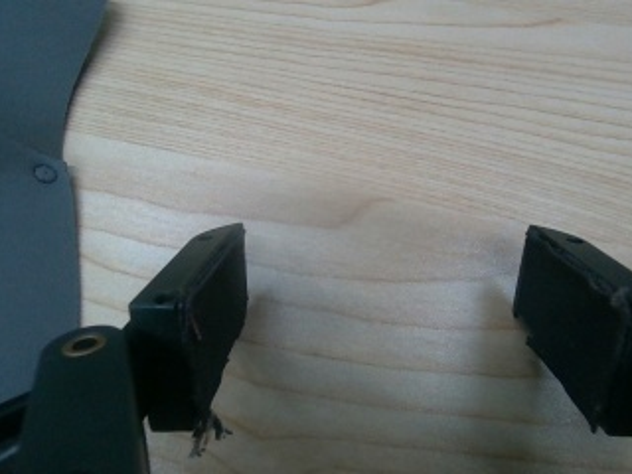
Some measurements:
Question: Relative to the camera, is the point at column 316, row 261 nearer than the point at column 605, row 417?
Answer: No.

Question: From this vantage point, how far off is the point at column 62, row 91 in mm?
Answer: 150

Question: Depth estimate for the point at column 243, row 151, please. In mm, please.
Answer: 144

Question: Let me know whether the point at column 603, row 409 is farther from the camera than 40 millimetres.
Answer: Yes.

Question: How much is the distance from the point at column 316, row 261 to the point at column 295, row 405 in mm?
Answer: 40

Question: How far away from the viewer does the point at column 455, row 237 sit in mm?
Answer: 128

Question: How far apart, point to point, are the point at column 243, row 151 and the point at column 603, row 409 in mm?
Answer: 119

